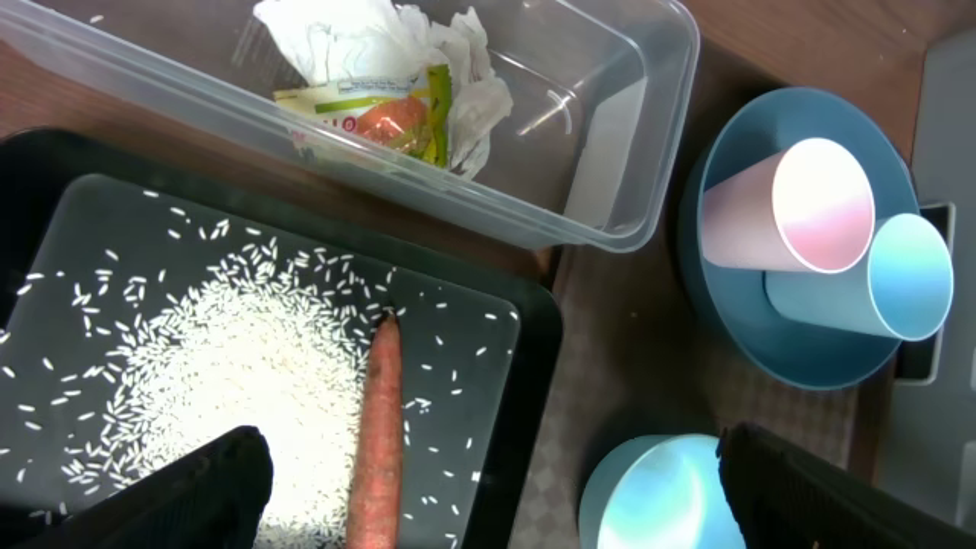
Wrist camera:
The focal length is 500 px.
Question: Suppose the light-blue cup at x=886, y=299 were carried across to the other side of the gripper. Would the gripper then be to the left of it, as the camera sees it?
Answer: No

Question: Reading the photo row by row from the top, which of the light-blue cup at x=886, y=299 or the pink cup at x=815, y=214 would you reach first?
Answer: The pink cup

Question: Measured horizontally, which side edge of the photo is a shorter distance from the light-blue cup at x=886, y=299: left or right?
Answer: Right

